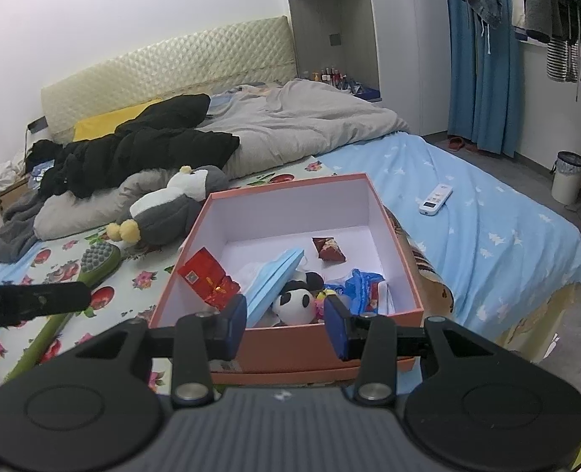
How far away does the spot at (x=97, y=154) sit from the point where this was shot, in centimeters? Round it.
84 centimeters
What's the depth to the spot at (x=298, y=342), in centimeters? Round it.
31 centimeters
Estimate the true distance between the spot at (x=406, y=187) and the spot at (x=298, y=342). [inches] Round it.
22 inches
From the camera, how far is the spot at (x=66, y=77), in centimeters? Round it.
156 centimeters
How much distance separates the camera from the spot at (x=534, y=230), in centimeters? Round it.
52 centimeters
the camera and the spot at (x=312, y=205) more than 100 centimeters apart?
no
